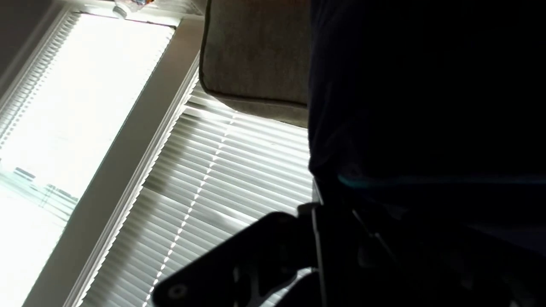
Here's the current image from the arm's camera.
Could you estimate how far the point at (95, 287) is from the camera (cm)?

82.8 cm

What's the straight distance from the point at (95, 287) over to the point at (39, 166) (cm)?

51.1 cm

Would you say the point at (117, 51) lies more than 160 cm from where the camera is? (yes/no)

no

From this vantage point, how far off is the point at (260, 171) (cm)?

80.4 cm

Quick one: depth of the point at (22, 115) (cm)?

118.4 cm

If you stretched a string from the point at (22, 115) straight to the point at (117, 51), how long would it be (cm)?

44.0 cm

